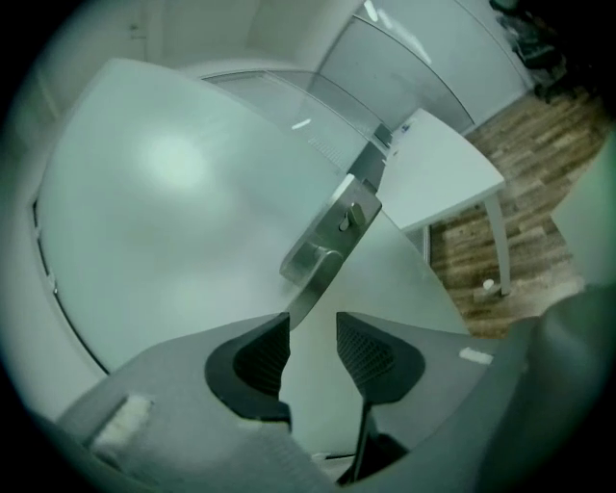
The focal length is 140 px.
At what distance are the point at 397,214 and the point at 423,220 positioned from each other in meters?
0.151

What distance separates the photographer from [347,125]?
1.074 metres

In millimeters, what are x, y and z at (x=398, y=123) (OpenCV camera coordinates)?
(1264, -1707, 1531)

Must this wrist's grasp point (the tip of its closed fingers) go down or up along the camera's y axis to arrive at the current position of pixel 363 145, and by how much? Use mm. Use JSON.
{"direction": "up", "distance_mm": 879}

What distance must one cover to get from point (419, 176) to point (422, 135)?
59.2 cm

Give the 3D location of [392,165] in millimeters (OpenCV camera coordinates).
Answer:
(624, -595, 945)

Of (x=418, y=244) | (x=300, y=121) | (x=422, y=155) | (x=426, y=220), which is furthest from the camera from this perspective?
(x=418, y=244)

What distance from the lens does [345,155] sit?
0.889 metres

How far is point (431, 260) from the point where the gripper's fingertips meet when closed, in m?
1.253

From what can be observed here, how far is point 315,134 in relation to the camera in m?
0.824

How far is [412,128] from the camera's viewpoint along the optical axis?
1.001 metres

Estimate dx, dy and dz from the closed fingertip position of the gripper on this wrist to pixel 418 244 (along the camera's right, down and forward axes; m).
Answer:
(0.848, -0.045, 0.891)

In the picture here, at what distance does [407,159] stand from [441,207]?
0.628 m

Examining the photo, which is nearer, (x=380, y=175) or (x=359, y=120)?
(x=380, y=175)

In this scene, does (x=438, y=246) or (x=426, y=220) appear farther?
(x=438, y=246)

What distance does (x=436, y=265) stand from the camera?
878mm

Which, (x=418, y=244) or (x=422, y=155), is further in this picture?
(x=418, y=244)

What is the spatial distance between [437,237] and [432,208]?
887mm

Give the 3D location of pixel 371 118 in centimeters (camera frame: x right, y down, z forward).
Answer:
(78.8, -161.5, 146.5)

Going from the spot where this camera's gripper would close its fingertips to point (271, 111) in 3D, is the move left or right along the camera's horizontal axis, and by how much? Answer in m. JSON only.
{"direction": "left", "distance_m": 0.252}

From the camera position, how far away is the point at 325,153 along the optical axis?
0.804 meters

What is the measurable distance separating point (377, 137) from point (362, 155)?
2.330 ft

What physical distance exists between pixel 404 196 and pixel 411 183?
0.092 m

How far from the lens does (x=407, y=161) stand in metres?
0.749

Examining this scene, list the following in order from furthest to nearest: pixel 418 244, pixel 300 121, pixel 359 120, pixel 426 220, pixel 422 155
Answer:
pixel 359 120, pixel 418 244, pixel 300 121, pixel 422 155, pixel 426 220

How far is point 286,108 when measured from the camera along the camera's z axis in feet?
2.603

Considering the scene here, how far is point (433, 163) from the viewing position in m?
0.499
